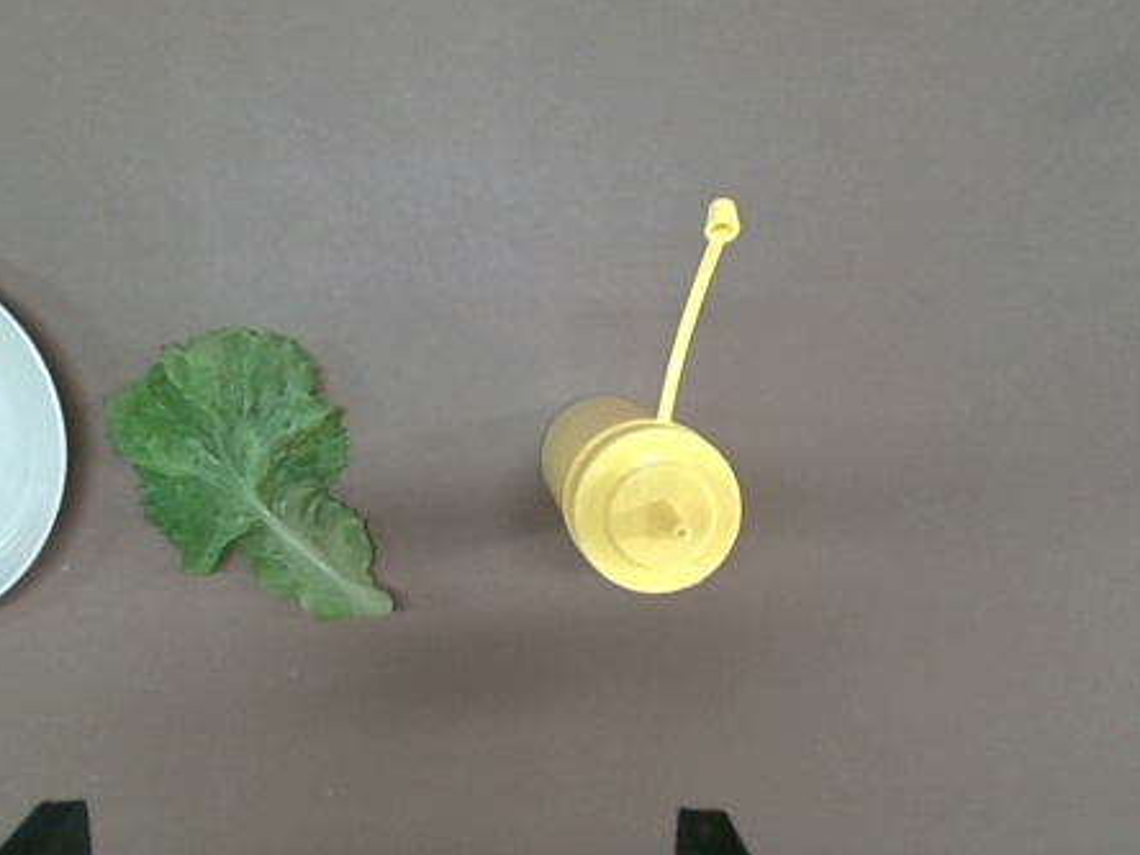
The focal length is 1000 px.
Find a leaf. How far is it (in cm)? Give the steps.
Location: (232, 440)
Edges: (200, 337), (270, 592)
Size in the image = √((270 - 200)² + (592 - 337)²) = 264 px
Physical size ≈ 13.7 cm
Depth = focal length · physical size / size in the image = 1000 · 13.7 / 264 = 51.9 cm
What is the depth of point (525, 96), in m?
0.50
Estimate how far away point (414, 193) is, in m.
0.51
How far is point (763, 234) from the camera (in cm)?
50.5
